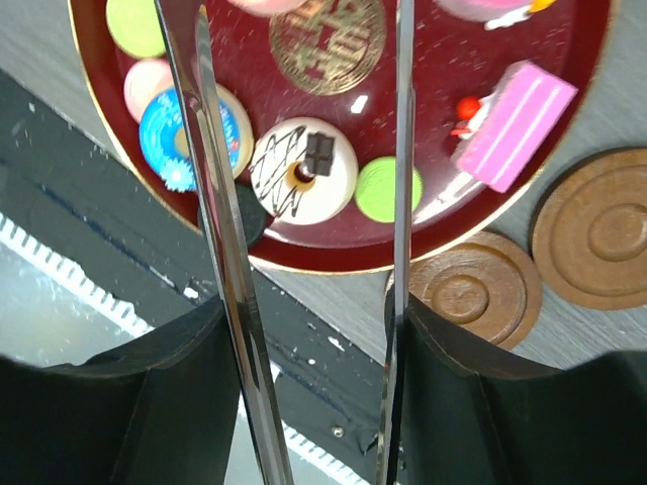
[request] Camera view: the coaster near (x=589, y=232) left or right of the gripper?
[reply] Right.
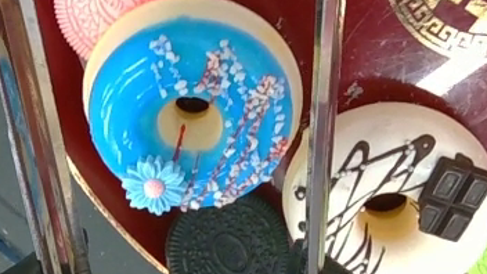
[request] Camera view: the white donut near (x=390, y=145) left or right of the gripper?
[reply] Right.
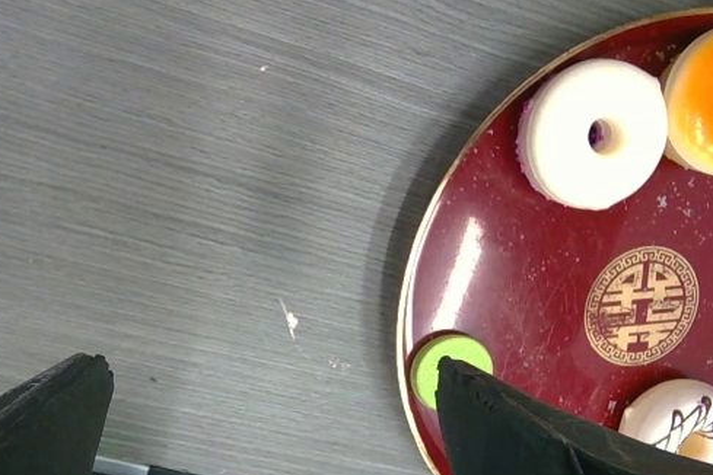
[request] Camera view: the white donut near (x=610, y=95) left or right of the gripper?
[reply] Right.
